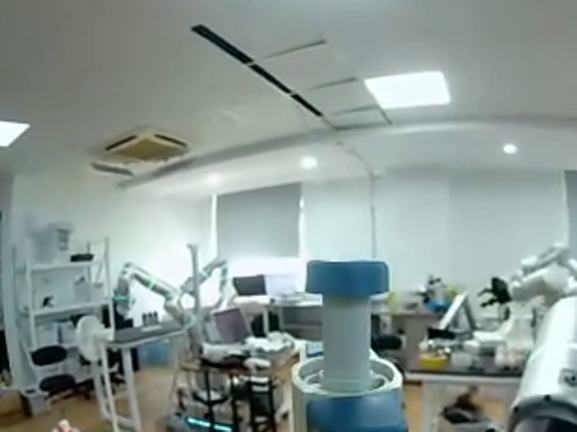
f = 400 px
Depth estimate for pixel (390, 25), please. [m] Answer in a sentence.
Answer:
From the lens, pixel (390, 25) is about 2.13 m away.
How far is pixel (259, 223) from me, looking through this camera (m)? Answer in a sentence.
Answer:
The distance from the camera to pixel (259, 223) comes out to 6.39 m.
Depth reading at pixel (510, 55) (m)? Answer in a sentence.
Answer:
The distance from the camera to pixel (510, 55) is 2.24 m.
